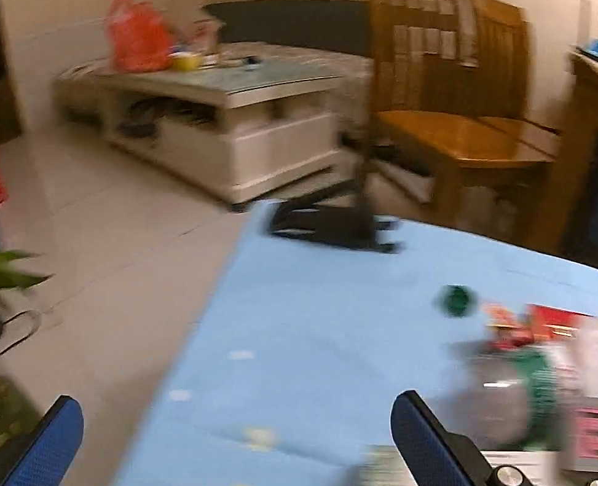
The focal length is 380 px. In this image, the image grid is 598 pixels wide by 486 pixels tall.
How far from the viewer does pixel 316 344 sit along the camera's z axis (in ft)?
0.967

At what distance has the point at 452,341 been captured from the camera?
1.002 feet

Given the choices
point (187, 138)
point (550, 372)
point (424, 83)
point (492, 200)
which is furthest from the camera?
point (492, 200)

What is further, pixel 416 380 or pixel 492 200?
pixel 492 200

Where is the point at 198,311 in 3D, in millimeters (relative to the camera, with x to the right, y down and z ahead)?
(-265, 182, 962)

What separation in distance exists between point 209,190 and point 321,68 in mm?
749

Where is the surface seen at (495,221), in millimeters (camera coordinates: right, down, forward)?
(842, -114, 1458)

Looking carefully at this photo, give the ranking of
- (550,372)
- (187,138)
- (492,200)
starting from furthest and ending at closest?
(492,200)
(187,138)
(550,372)

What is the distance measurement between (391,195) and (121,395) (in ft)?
4.160

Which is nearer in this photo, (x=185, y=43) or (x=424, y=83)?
(x=424, y=83)

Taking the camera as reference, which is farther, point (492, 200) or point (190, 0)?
point (190, 0)

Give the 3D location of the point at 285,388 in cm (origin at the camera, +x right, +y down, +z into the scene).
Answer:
(-0.8, 10.5, 25.8)

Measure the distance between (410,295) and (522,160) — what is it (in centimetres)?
76.4

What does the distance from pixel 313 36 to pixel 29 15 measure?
7.213 ft

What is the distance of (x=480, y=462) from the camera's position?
0.070 meters

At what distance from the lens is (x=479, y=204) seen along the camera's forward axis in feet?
5.101

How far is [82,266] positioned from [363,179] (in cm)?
96.1

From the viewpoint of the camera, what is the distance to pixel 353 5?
7.252 ft

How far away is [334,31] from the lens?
2.348 meters

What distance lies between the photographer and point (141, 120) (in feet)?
5.506

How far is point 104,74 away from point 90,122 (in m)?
0.817

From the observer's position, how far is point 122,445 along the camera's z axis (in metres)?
0.626

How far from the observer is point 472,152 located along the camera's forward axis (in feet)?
2.734
